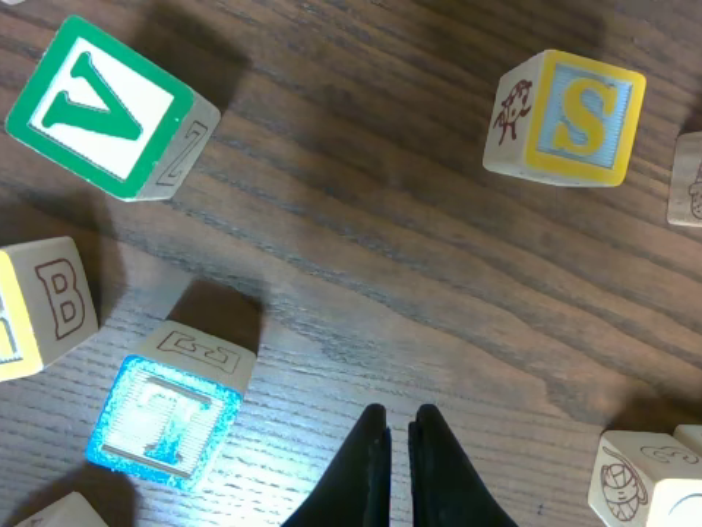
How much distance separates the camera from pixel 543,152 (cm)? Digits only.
11.8

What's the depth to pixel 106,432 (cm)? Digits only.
12.1

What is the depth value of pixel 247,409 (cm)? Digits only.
15.4

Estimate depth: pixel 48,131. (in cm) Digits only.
11.0

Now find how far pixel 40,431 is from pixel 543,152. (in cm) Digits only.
16.6

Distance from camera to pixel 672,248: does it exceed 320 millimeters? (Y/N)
N

